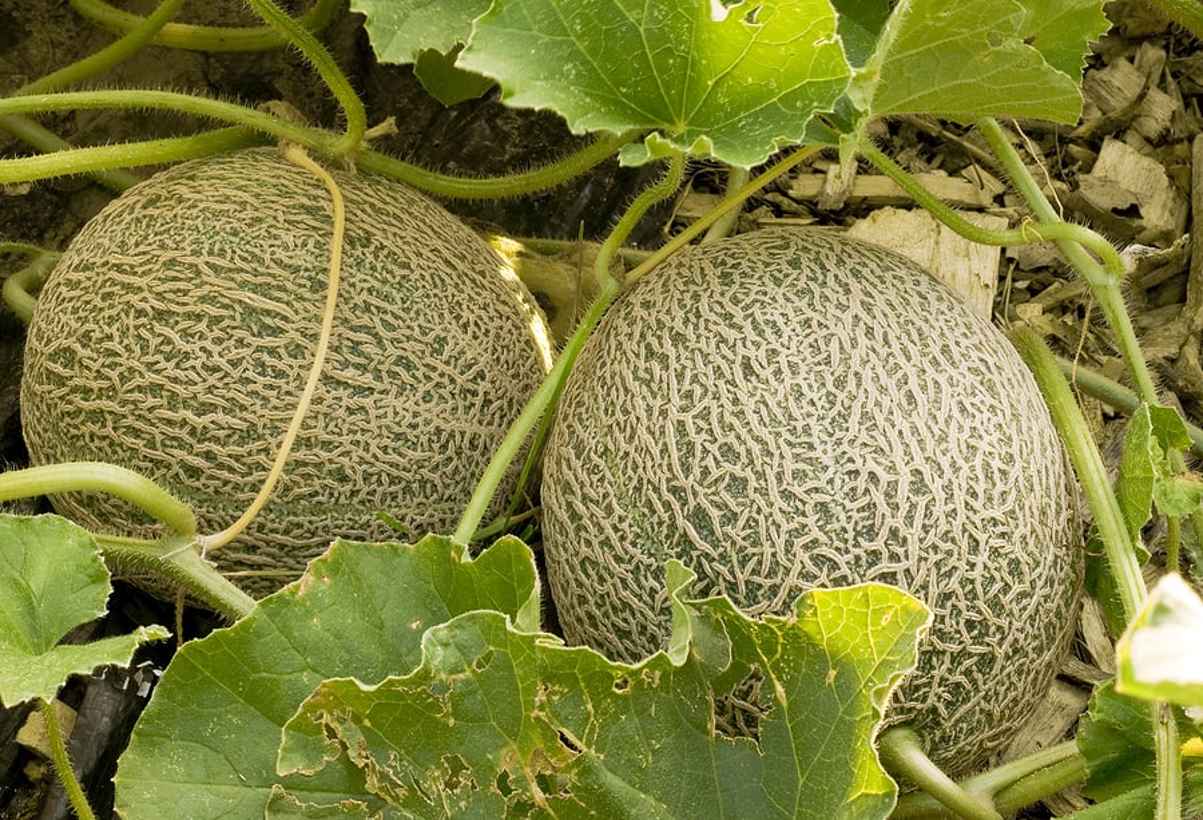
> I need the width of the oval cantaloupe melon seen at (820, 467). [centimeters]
15.4cm
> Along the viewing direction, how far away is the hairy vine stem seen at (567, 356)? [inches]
22.7in
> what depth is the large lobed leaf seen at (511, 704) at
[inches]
18.8in
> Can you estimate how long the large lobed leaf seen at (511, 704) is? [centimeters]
18.9cm
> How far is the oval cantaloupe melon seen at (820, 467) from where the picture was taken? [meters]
0.522m
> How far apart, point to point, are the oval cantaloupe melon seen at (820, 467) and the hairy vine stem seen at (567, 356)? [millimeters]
95mm
